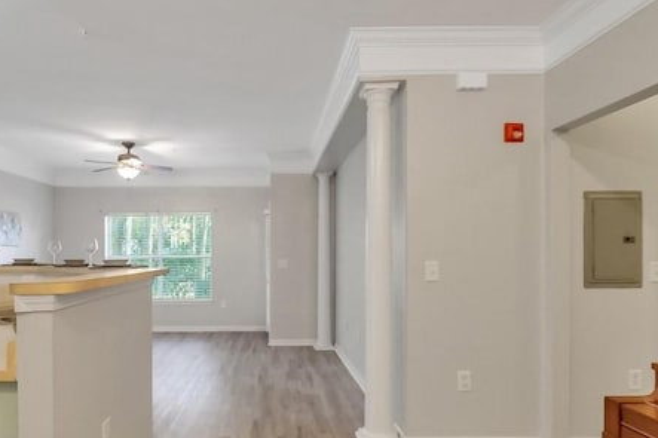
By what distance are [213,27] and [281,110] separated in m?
1.78

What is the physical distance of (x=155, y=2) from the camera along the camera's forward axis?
8.45 ft

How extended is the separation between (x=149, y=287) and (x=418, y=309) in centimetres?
176

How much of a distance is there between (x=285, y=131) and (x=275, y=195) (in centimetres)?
147

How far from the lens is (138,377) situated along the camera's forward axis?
8.27ft

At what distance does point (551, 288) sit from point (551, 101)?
1.19m

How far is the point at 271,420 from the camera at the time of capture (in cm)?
342

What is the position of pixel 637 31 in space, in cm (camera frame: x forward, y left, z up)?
(252, -149, 90)

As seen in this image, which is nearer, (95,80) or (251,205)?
(95,80)

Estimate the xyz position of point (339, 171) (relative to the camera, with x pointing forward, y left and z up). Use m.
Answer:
(6.26, -0.11, 0.62)

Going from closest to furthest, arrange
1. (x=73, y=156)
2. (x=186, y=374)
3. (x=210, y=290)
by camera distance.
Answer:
(x=186, y=374)
(x=73, y=156)
(x=210, y=290)

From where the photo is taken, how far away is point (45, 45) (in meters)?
3.00

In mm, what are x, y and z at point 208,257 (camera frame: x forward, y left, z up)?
(7741, 2091, -671)

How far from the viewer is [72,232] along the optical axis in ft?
24.4

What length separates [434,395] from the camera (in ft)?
9.89

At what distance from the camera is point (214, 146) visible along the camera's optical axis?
6.07m

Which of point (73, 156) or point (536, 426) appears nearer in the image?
point (536, 426)

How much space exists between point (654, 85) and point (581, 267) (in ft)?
3.88

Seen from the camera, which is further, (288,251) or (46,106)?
(288,251)

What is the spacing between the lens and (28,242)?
21.6 ft

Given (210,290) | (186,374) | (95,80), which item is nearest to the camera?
(95,80)

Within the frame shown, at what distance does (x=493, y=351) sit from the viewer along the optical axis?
3081mm

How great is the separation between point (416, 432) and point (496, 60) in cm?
249
